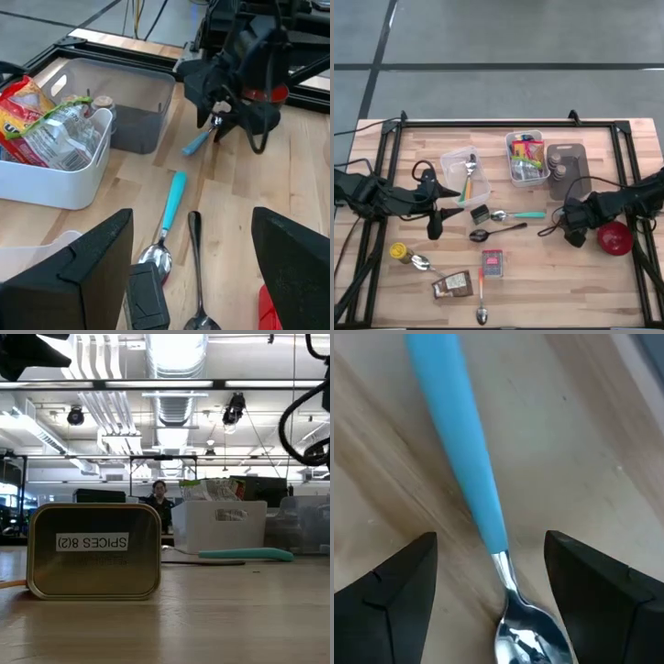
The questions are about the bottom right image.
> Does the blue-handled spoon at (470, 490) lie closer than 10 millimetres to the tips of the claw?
No.
